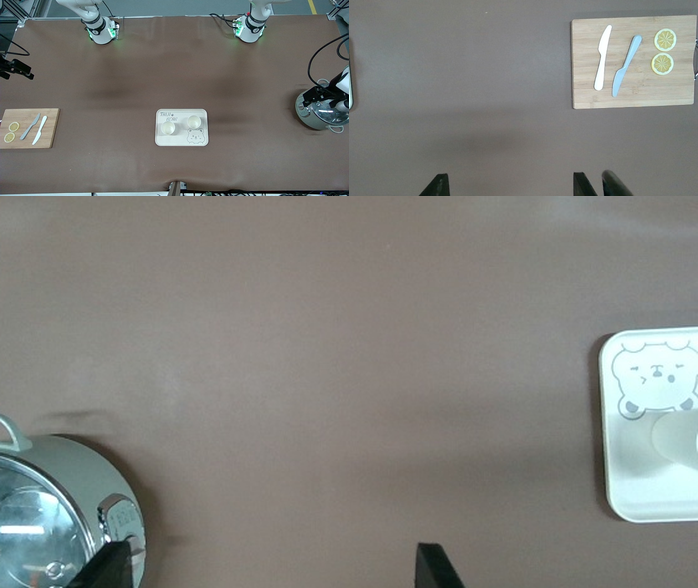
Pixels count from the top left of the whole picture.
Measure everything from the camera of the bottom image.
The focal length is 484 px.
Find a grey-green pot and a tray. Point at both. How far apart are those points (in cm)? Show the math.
Grey-green pot: pixel (19, 517), depth ≈ 51.7 cm
Tray: pixel (628, 498), depth ≈ 55.7 cm
Offset in the image plane ≈ 68.7 cm
Depth offset = 55.7 − 51.7 = 4.0 cm
Straight-line distance = √(offset in the image plane² + depth offset²) = √(68.7² + 4.0²) = 68.8 cm
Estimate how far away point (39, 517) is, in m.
0.518
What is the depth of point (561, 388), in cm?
56.8
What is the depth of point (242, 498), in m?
0.585
